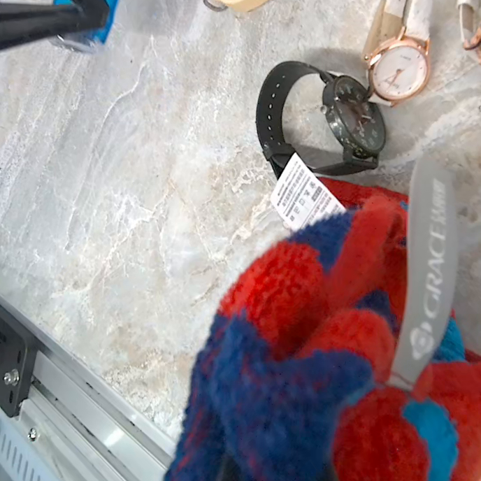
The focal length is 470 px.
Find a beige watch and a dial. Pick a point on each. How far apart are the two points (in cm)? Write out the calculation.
Beige watch: pixel (393, 15), depth ≈ 24.1 cm
Dial: pixel (398, 76), depth ≈ 22.9 cm
Offset in the image plane ≈ 3.2 cm
Depth offset = 24.1 − 22.9 = 1.2 cm
Straight-line distance = √(offset in the image plane² + depth offset²) = √(3.2² + 1.2²) = 3.4 cm
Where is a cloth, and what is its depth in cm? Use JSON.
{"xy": [291, 403], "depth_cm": 7.3}
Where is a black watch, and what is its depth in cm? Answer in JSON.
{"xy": [352, 114], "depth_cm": 23.3}
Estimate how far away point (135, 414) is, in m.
0.34
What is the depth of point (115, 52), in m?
0.39
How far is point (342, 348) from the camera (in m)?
0.08
